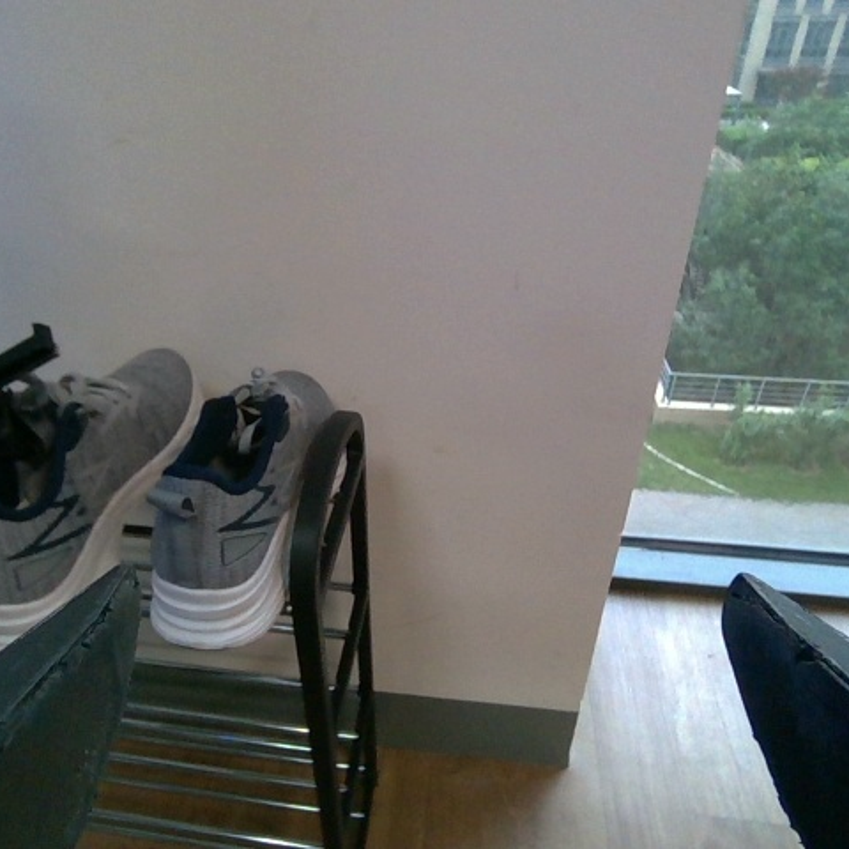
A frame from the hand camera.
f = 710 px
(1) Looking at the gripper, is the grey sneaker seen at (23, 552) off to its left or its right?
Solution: left
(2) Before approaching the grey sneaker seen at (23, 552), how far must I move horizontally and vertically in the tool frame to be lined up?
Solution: Left 8.2 in, then down 7.4 in.
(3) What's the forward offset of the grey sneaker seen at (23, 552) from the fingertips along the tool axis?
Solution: Approx. 9.2 in.
